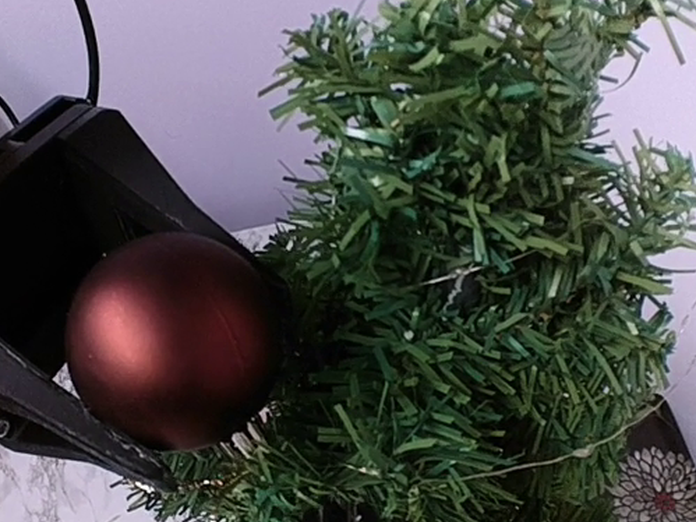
- What is the distance between the camera and the spot at pixel (511, 330)? Measure in cm. Roughly is fine. Tell me briefly.
- The spot at pixel (511, 330) sits about 12 cm away.
- What is the distance between the camera and the spot at pixel (349, 134)? Measure in cm. Roughly is fine. Tell me briefly.
- The spot at pixel (349, 134) sits about 11 cm away.
- What is the distance between the camera and the spot at pixel (504, 355)? Measure in cm. Roughly is fine. Tell me briefly.
- The spot at pixel (504, 355) sits about 12 cm away.
- What is the distance between the camera and the spot at pixel (112, 311)? Measure in cm. Roughly is fine. Tell me briefly.
- The spot at pixel (112, 311) sits about 8 cm away.
- What is the distance between the camera and the spot at pixel (71, 120)? Measure in cm. Roughly is fine. Tell me briefly.
- The spot at pixel (71, 120) sits about 12 cm away.
- What is the distance between the camera and the spot at pixel (124, 486)? Measure in cm. Roughly is fine. Tell me briefly.
- The spot at pixel (124, 486) sits about 39 cm away.
